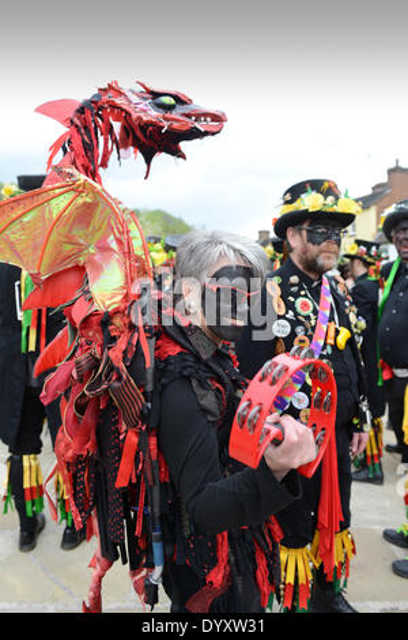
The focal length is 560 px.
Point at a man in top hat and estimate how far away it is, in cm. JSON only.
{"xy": [339, 347], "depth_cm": 247.0}
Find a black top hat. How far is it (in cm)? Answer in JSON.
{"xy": [314, 206], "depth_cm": 244.6}
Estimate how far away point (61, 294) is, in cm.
190.0
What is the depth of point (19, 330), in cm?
293.9
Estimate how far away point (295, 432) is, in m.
1.450
